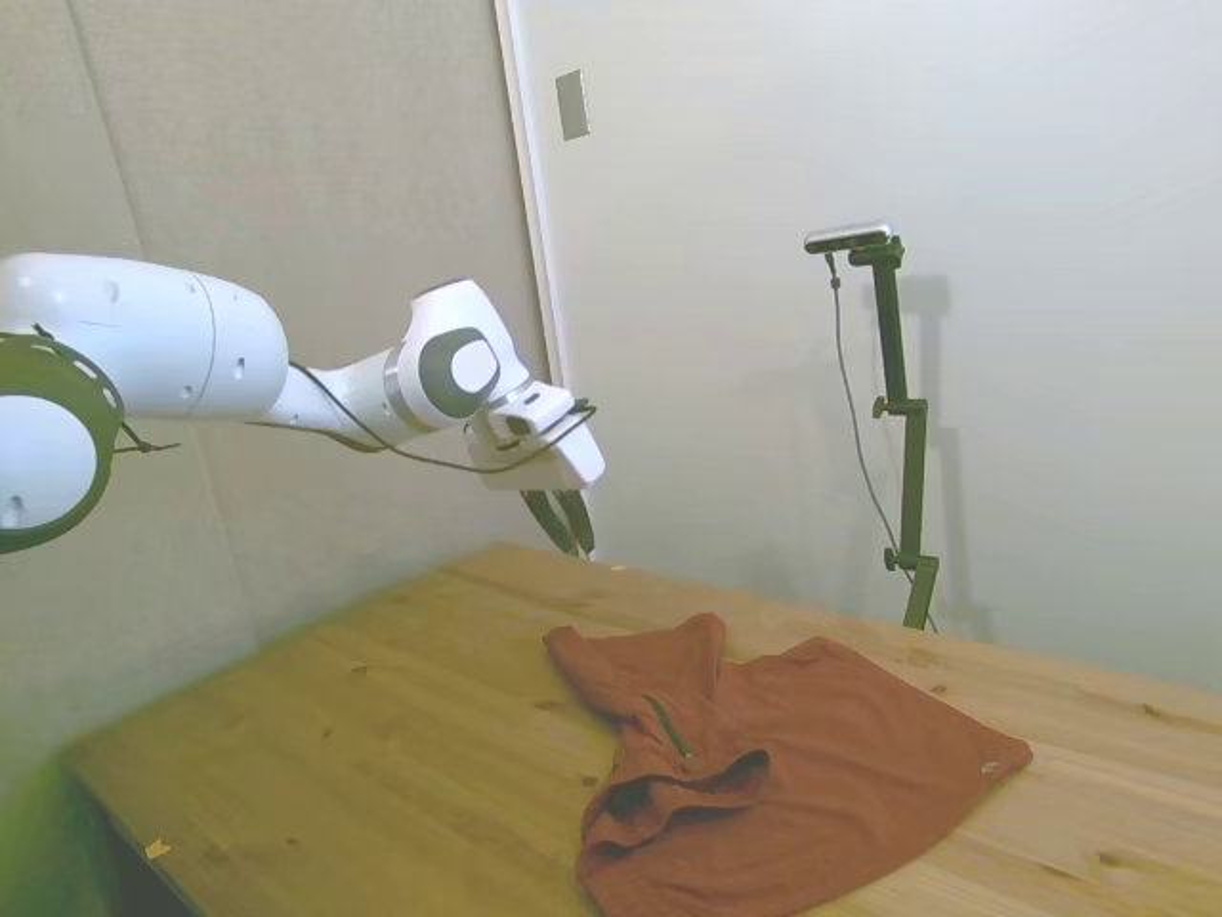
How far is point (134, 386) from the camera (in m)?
0.49
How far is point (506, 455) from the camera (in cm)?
88.9
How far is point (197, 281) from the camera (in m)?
0.53
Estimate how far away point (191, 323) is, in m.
0.51
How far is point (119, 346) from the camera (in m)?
0.48
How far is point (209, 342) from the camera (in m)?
0.52
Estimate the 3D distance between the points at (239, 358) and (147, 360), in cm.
6.0
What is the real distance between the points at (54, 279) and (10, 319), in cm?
3.3
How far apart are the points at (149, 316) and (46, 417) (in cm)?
11.6
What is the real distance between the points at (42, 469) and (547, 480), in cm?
51.7
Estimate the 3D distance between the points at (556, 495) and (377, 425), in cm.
22.0
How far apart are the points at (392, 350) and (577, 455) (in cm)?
21.4
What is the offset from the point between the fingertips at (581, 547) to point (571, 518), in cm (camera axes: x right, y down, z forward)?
-0.9, -3.8, -4.4
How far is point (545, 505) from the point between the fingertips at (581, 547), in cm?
7.0
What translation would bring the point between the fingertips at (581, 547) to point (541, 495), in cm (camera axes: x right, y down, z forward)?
-4.7, -6.4, -2.1
